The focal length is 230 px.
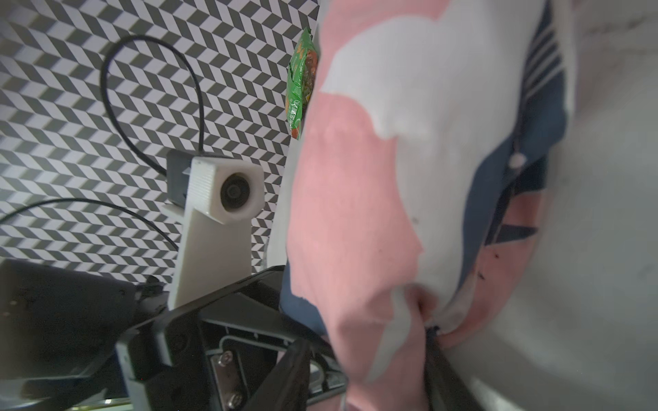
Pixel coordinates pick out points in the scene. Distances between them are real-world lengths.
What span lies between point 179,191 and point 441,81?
0.140 m

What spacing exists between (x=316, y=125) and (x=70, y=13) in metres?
0.703

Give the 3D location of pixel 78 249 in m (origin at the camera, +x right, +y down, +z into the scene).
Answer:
(-0.710, 0.104, 0.641)

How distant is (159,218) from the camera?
664mm

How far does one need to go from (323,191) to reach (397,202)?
0.067 ft

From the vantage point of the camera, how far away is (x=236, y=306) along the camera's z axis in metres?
0.119

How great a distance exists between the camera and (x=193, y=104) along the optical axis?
1.879ft

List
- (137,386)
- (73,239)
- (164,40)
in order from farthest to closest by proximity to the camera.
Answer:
(73,239)
(164,40)
(137,386)

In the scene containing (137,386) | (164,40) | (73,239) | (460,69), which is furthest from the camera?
(73,239)

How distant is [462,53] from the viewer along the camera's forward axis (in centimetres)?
4.8

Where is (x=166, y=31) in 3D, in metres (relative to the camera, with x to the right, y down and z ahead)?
(-0.354, -0.354, 0.491)

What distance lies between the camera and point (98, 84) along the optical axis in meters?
0.496

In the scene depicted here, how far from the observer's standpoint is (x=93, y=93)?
498 millimetres

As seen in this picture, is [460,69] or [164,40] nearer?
[460,69]

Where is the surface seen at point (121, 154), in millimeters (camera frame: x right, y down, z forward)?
(-514, -125, 559)

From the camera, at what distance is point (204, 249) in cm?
13.2

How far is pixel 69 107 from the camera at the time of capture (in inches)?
19.48

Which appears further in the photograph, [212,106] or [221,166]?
[212,106]

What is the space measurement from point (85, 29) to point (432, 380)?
0.751 meters

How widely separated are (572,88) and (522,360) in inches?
2.64

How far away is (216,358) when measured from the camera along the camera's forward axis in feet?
0.392

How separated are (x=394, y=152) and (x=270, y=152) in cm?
67.1

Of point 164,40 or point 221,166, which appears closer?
point 221,166
